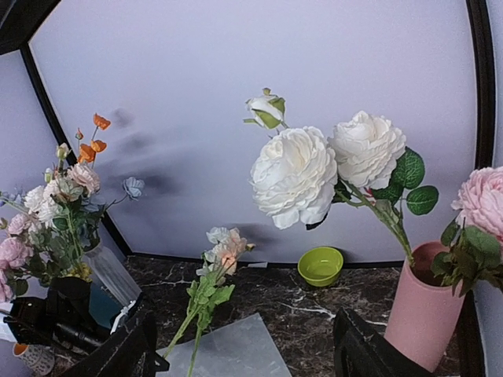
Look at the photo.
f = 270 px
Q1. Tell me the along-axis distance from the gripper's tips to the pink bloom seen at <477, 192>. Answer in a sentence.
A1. In the pointing direction, the distance still to close between the jaws and the pink bloom seen at <477, 192> is 6.7cm.

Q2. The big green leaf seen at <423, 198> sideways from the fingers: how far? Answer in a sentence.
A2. Laterally, the big green leaf seen at <423, 198> lies away from the gripper tips by 17.5cm to the right.

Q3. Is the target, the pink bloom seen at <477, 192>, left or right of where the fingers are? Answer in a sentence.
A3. The side of the gripper that the pink bloom seen at <477, 192> is on is the right.

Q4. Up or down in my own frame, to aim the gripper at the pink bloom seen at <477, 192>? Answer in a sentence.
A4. To aim directly at the pink bloom seen at <477, 192>, the end effector must shift, in its own frame, up.

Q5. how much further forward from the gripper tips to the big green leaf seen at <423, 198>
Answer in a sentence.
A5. For the fingertips to be even with the big green leaf seen at <423, 198>, the arm must advance 13.7cm.

